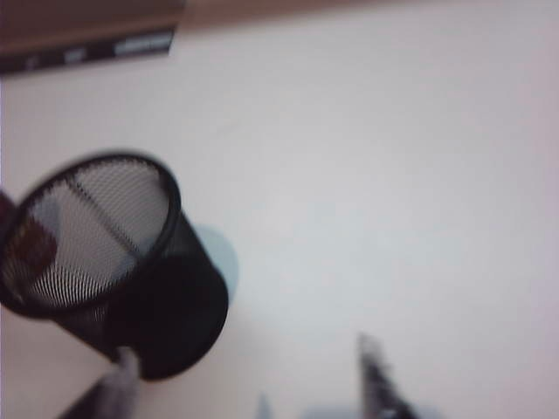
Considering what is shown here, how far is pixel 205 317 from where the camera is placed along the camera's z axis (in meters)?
0.25

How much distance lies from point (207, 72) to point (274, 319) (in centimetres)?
28.5

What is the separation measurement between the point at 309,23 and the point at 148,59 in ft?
0.61

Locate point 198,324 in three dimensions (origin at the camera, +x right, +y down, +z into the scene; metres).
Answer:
(-0.053, 0.071, 0.245)

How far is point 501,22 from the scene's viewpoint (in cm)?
37.6

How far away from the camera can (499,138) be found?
0.30 metres

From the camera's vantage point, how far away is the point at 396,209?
277mm

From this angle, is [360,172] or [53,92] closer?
[360,172]

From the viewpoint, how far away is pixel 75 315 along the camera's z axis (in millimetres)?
160

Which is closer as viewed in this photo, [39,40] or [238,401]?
[238,401]

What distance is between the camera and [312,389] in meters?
0.22

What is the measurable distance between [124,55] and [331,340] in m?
0.41

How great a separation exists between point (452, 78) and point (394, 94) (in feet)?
0.17

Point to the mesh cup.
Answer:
(106,253)

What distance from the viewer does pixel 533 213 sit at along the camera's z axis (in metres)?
0.26

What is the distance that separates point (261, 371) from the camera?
0.753ft

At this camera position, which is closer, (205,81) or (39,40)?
(205,81)

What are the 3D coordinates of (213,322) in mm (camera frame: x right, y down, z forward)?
(-44, 71, 247)
